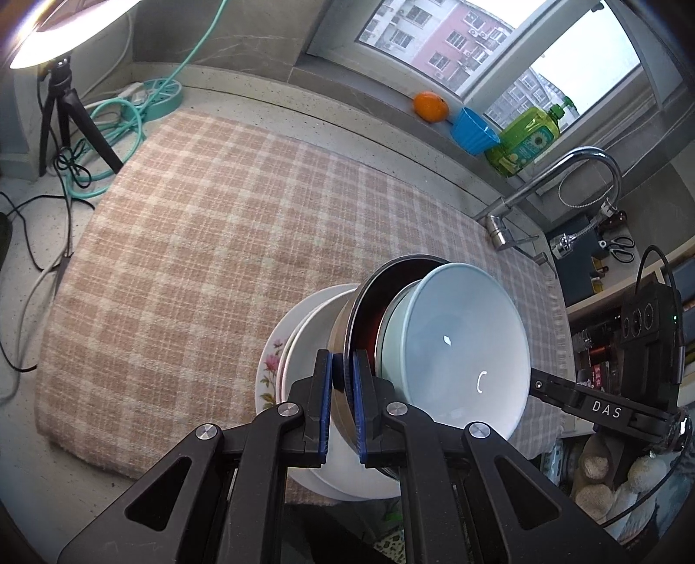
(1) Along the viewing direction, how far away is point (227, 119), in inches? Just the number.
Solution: 11.6
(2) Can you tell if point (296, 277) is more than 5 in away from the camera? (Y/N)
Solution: Y
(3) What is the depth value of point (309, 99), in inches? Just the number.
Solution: 15.3
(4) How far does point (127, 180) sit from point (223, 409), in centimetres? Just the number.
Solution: 25.5
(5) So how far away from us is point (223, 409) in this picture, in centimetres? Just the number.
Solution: 18.5
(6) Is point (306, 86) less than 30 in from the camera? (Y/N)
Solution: Y
